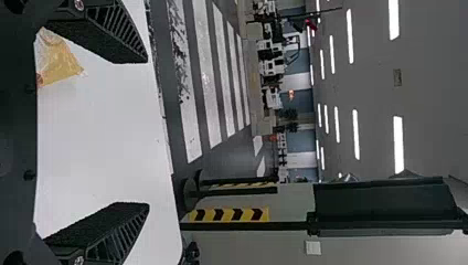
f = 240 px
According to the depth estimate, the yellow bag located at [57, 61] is 0.28 m from the camera.
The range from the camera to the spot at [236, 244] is 2.32 m.
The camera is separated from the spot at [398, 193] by 1.36 m.
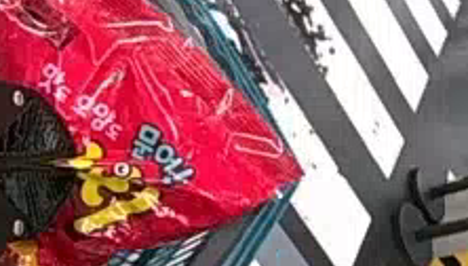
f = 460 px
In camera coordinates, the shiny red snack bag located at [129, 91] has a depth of 0.25 m.
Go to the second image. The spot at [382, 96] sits 2.75 m from the camera.
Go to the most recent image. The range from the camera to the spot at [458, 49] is 4.23 m.
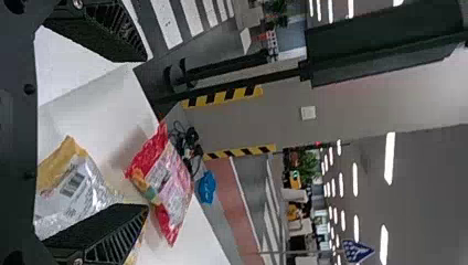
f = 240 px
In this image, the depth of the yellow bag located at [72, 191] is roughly 0.30 m.
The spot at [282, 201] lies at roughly 9.10 m from the camera.
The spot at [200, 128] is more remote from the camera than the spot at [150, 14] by 0.41 m.
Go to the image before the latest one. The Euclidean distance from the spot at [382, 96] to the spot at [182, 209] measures 2.67 m.
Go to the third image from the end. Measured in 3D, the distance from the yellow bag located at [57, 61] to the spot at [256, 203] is 2.38 m.
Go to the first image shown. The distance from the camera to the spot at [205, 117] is 3.12 m.
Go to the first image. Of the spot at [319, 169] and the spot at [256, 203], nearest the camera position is the spot at [256, 203].
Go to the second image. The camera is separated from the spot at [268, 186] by 0.27 m.
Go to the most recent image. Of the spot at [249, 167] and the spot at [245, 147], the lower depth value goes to the spot at [245, 147].
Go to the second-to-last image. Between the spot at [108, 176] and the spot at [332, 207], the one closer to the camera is the spot at [108, 176].
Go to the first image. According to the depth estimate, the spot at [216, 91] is 3.70 m from the camera.
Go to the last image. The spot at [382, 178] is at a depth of 5.33 m.
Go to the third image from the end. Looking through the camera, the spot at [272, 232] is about 2.25 m away.
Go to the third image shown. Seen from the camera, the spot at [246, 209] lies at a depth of 4.15 m.
